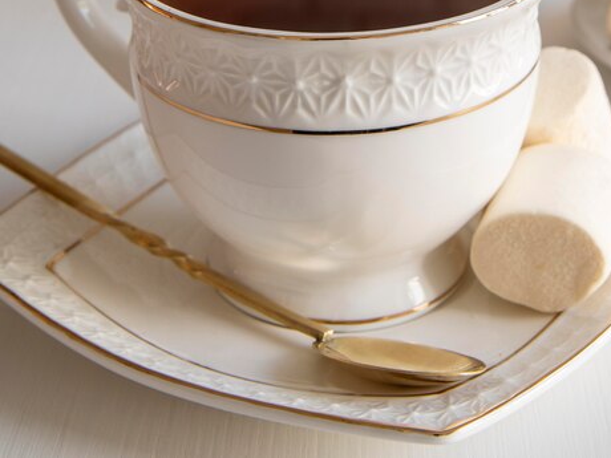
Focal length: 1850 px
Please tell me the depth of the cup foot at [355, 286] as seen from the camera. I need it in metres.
0.379 m
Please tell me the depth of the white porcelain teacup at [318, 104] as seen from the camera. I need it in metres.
0.347 m
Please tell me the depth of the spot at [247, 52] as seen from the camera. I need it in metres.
0.345 m
